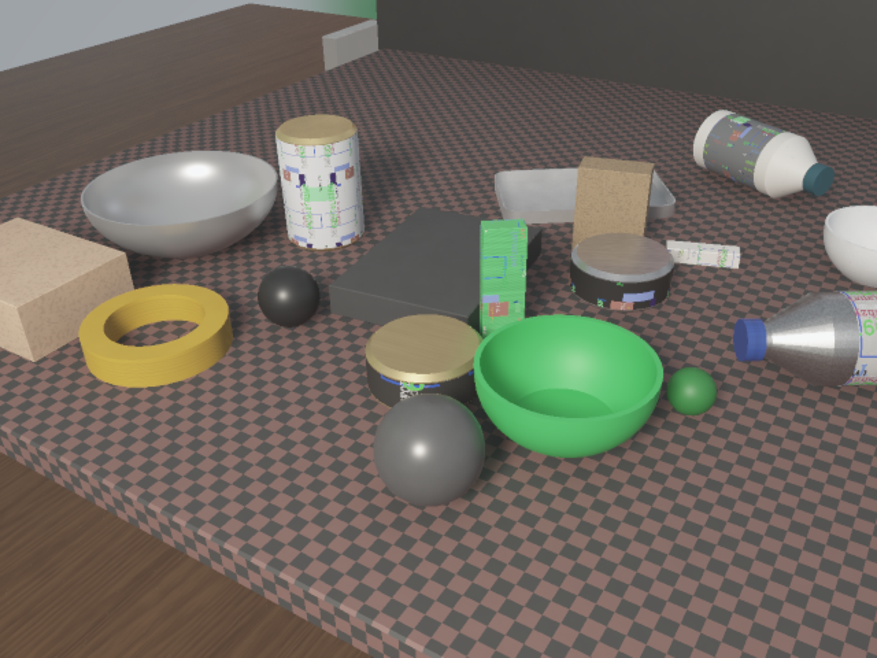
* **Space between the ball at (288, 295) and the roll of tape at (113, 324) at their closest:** 2.4 cm
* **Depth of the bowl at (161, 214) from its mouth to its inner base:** 5.7 cm
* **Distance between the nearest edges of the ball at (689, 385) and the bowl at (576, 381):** 2.1 cm
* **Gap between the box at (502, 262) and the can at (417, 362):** 2.2 cm
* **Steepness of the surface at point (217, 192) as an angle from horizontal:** 42°
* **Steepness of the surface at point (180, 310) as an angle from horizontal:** 90°
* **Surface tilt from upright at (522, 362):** 30°
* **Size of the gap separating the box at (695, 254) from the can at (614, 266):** 2.7 cm
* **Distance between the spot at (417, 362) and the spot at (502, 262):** 10.3 cm
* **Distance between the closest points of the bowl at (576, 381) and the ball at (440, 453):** 1.4 cm
